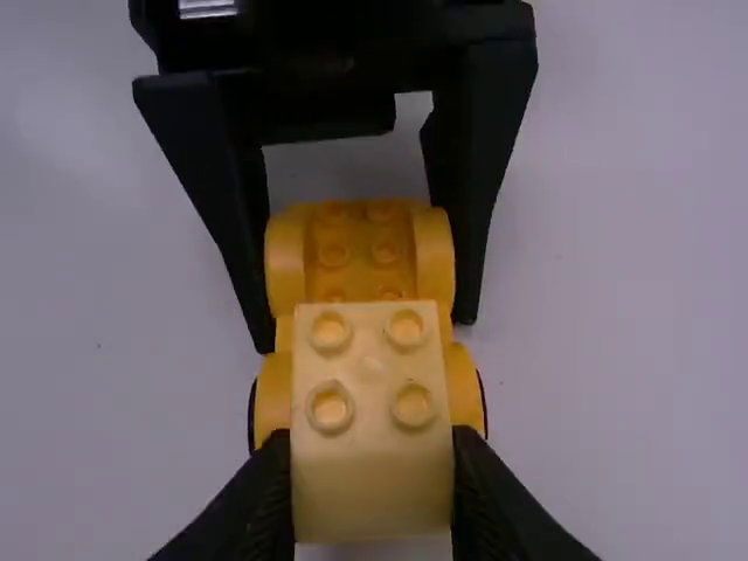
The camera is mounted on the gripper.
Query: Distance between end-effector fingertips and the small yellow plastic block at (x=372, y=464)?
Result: I estimate 0.7 centimetres.
